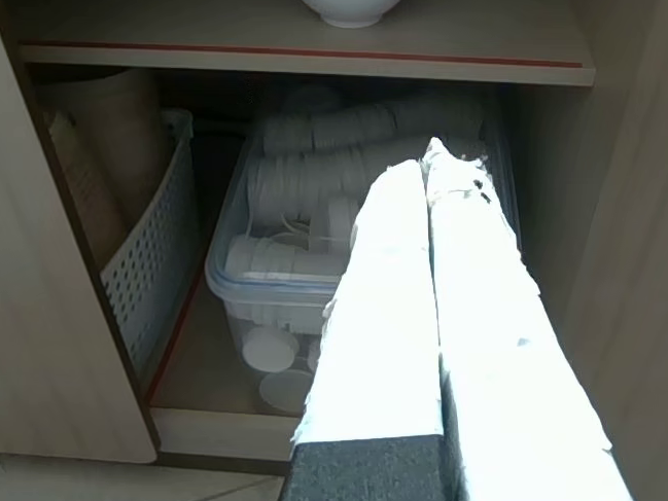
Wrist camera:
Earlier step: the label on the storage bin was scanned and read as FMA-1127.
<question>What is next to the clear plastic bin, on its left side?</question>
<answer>A white perforated basket</answer>
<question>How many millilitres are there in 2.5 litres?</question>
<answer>2,500 millilitres</answer>
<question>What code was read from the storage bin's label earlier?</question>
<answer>The label's code was FMA-1127.</answer>
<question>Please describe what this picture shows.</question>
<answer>A gripper with two white-covered fingers reaches towards an open cupboard holding a clear plastic bin of stacked white items, with a perforated basket to its left and part of a bowl on the shelf above.</answer>
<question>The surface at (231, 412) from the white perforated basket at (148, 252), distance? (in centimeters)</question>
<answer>about 20.3 centimeters</answer>
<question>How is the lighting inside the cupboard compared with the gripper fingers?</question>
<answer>Dim inside, with overexposed fingers</answer>
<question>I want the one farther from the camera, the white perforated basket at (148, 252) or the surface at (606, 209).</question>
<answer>the white perforated basket at (148, 252)</answer>
